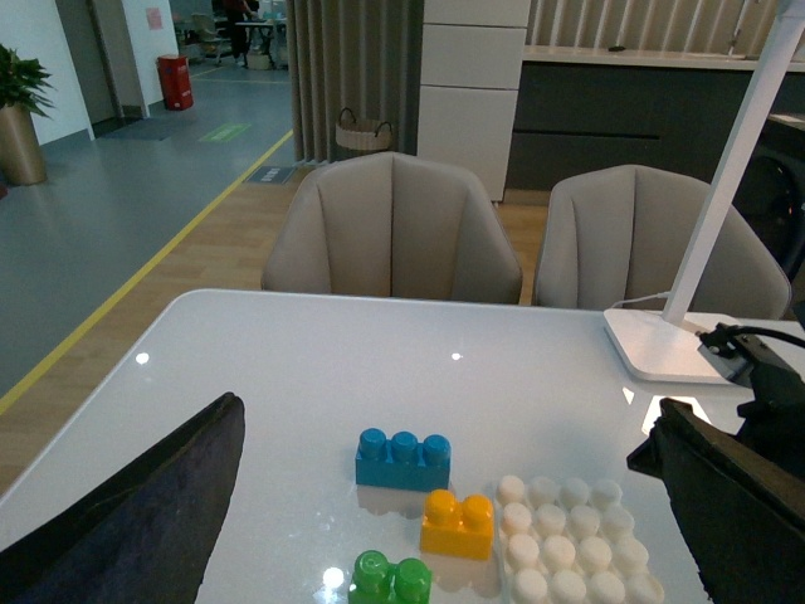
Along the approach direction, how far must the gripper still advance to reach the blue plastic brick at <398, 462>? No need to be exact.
Around 28 centimeters forward.
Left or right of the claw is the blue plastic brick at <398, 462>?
The blue plastic brick at <398, 462>? left.
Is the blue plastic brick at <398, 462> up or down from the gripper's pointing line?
It's down.
